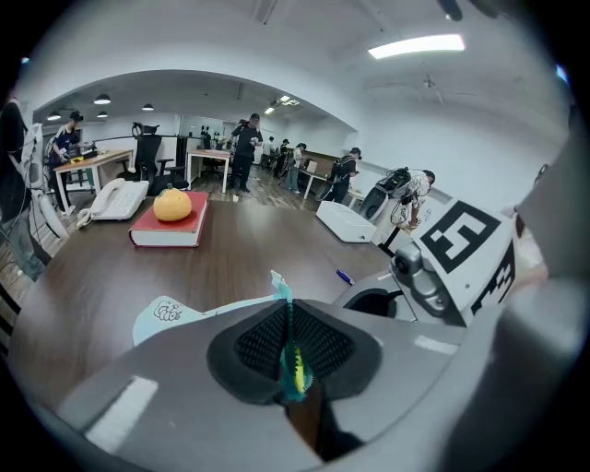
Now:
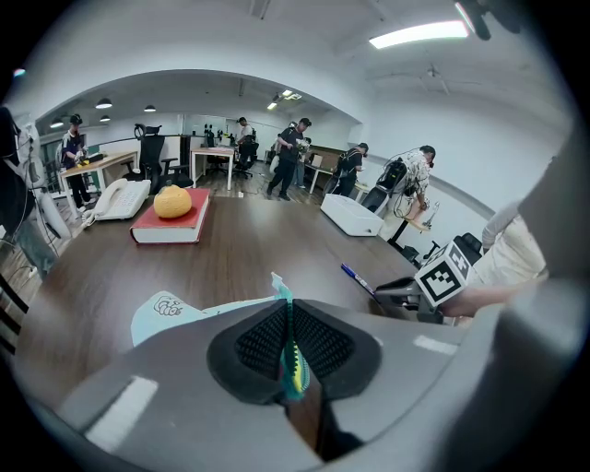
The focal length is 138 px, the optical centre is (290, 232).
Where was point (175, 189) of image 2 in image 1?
[175, 192]
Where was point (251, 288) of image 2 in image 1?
[251, 291]
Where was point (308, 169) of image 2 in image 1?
[302, 174]
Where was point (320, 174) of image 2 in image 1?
[314, 180]
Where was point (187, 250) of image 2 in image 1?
[187, 254]
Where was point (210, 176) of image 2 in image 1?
[205, 178]
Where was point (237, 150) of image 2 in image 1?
[233, 153]
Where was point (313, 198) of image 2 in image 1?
[307, 204]
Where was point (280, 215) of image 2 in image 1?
[277, 220]
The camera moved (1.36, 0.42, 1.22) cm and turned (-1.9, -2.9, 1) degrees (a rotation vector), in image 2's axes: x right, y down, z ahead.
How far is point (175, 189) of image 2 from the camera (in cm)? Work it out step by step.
In image 1: (175, 192)
Lens distortion: too large to triangulate
Depth by eye ≈ 28.0 cm
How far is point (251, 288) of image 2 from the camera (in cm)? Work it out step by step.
In image 1: (251, 291)
Lens distortion: small
Without the rotation = (251, 291) rotated by (1.9, 2.9, -1) degrees = (260, 286)
Shift in x = 260 - 251 = 9 px, too small to triangulate
Depth by eye ≈ 25.2 cm
